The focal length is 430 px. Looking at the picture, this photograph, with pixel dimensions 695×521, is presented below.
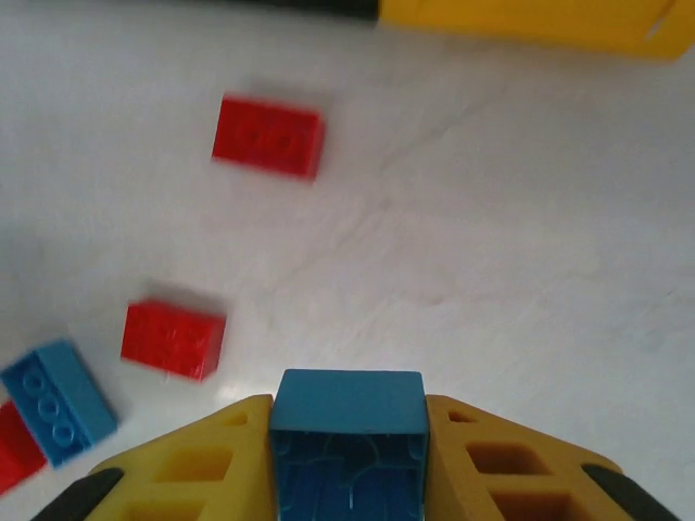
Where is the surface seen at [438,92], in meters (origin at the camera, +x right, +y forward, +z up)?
(0.047, 0.208, 0.083)

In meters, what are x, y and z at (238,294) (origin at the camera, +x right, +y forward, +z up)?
(-0.057, 0.233, -0.018)

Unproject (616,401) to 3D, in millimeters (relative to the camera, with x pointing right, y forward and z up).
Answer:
(134, 206, -68)

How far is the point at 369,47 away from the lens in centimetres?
21.1

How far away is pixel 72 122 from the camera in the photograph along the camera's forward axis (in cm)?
24.1

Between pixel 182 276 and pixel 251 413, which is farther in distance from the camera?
pixel 182 276

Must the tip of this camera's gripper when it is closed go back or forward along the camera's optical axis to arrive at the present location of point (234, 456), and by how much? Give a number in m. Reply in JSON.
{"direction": "back", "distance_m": 0.026}

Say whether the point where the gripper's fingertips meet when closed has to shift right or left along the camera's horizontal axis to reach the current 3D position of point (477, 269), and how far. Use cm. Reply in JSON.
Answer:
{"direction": "right", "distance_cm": 6.6}

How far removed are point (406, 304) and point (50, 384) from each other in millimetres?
202

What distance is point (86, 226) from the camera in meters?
0.245

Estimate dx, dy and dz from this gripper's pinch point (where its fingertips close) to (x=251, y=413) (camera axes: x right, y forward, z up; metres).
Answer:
(-0.019, -0.011, 0.006)

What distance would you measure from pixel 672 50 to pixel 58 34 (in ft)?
0.987

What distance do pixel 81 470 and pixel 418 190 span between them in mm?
262

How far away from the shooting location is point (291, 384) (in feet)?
0.290

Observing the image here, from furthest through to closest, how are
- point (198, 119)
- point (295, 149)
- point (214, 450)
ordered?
1. point (198, 119)
2. point (295, 149)
3. point (214, 450)

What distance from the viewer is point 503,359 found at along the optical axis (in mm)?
213

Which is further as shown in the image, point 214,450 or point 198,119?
point 198,119

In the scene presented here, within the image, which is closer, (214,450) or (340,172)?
(214,450)

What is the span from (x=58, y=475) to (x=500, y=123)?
1.076ft

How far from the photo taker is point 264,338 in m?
0.233

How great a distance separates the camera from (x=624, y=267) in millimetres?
201

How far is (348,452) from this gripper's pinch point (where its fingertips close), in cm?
1.3

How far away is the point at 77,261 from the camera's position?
248mm

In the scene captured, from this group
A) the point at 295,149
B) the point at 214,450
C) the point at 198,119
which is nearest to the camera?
the point at 214,450

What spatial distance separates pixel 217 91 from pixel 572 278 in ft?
0.670

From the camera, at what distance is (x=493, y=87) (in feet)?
0.668

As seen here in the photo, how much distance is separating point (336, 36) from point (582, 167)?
0.136 m
